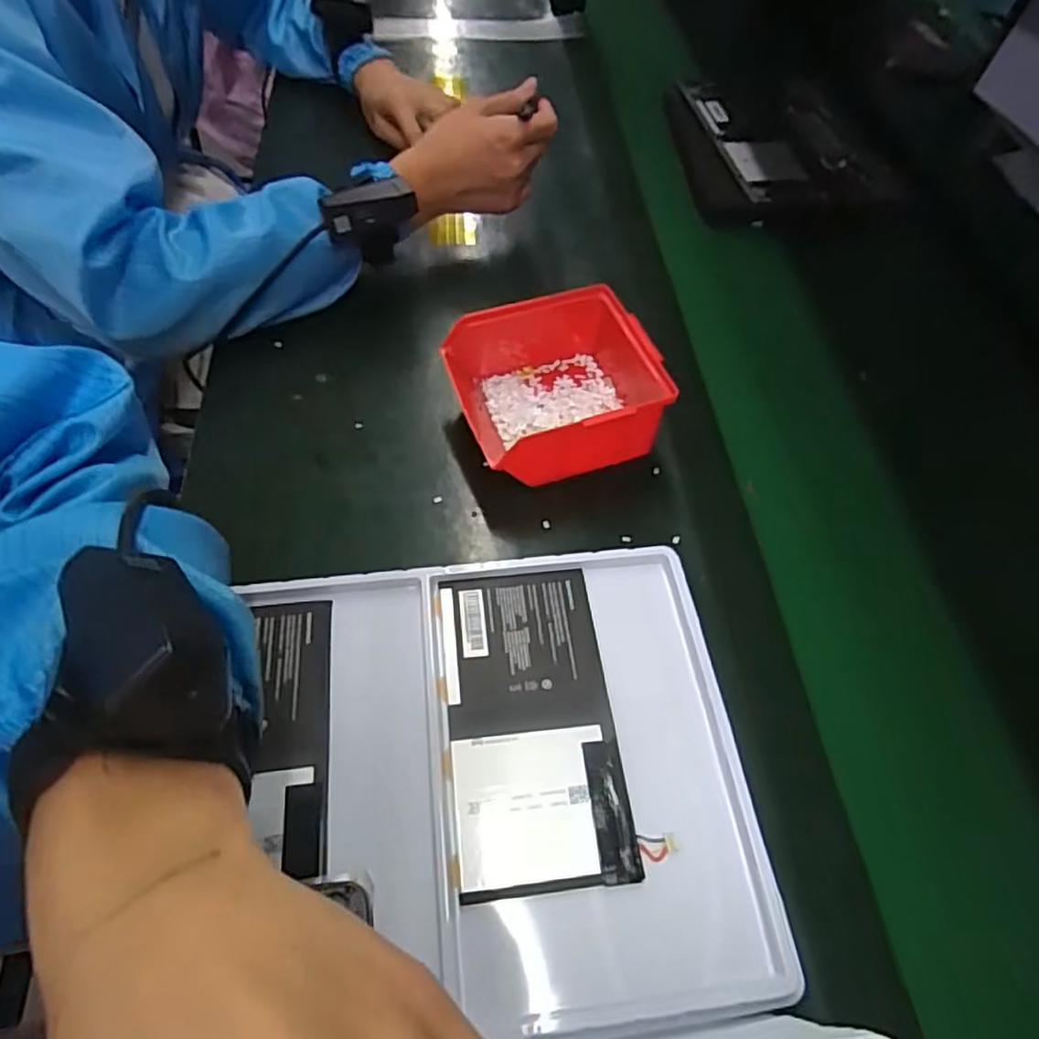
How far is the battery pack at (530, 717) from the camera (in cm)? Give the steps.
Edges: (511, 575), (551, 892)
Physical size ≈ 17.9 cm
Size in the image = √((551 - 511)² + (892 - 575)²) = 320 px
Focal length ≈ 670 px
Depth = focal length · physical size / size in the image = 670 · 17.9 / 320 = 37.5 cm
